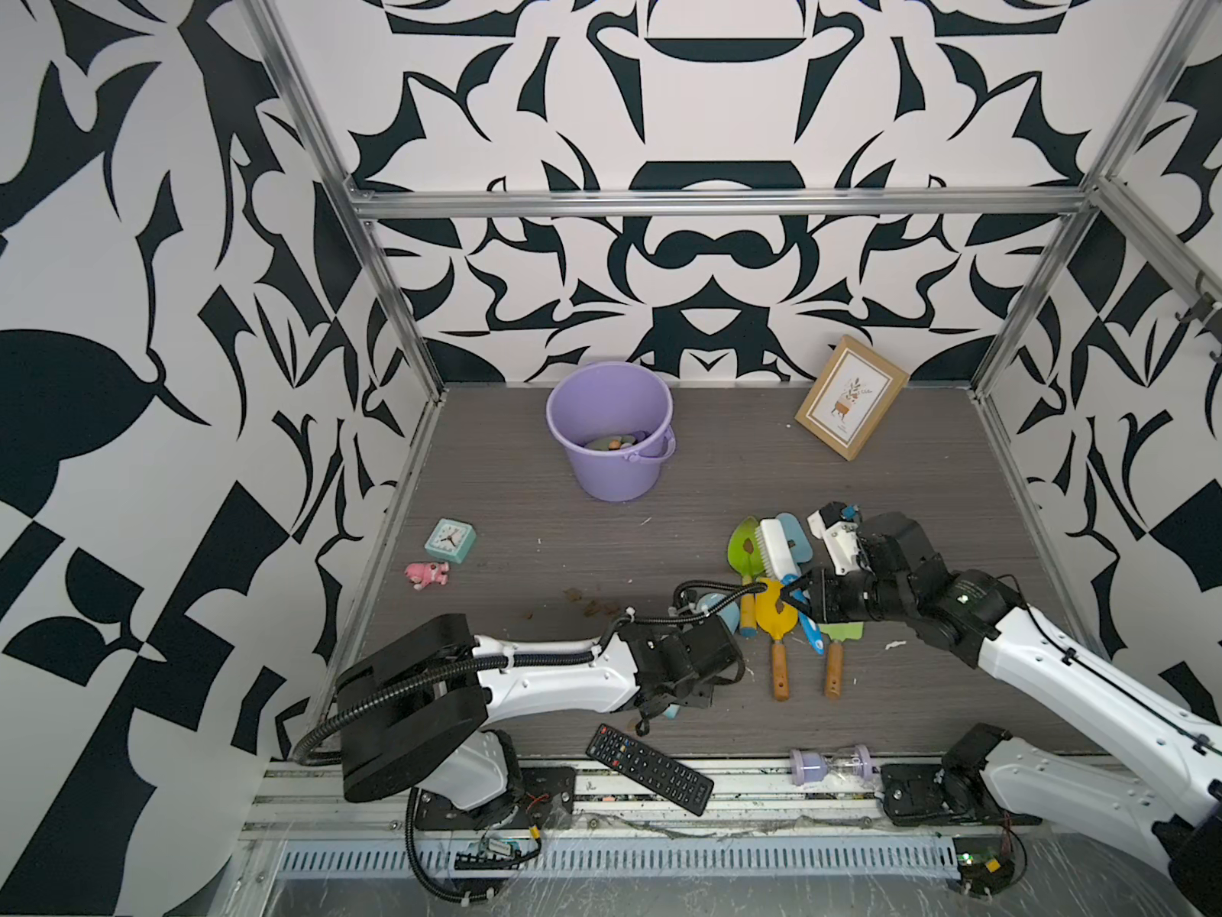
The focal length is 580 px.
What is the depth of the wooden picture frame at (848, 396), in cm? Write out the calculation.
Edge pixels: (818, 439), (878, 352)
True size ≈ 19.7 cm
Size in pixels = √((878 − 818)² + (439 − 352)²) = 106 px
Depth = focal length × true size / size in pixels = 580 × 19.7 / 106 = 107.8 cm
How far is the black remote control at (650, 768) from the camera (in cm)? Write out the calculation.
Edge pixels: (592, 736), (707, 801)
True size ≈ 17.5 cm
Size in pixels = √((707 − 592)² + (801 − 736)²) = 132 px
Depth = focal length × true size / size in pixels = 580 × 17.5 / 132 = 76.9 cm
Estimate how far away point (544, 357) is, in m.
1.213
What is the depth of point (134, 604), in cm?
58.8
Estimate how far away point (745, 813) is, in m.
0.748
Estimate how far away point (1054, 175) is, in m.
0.929
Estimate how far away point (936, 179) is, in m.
0.934
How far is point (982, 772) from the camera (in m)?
0.639
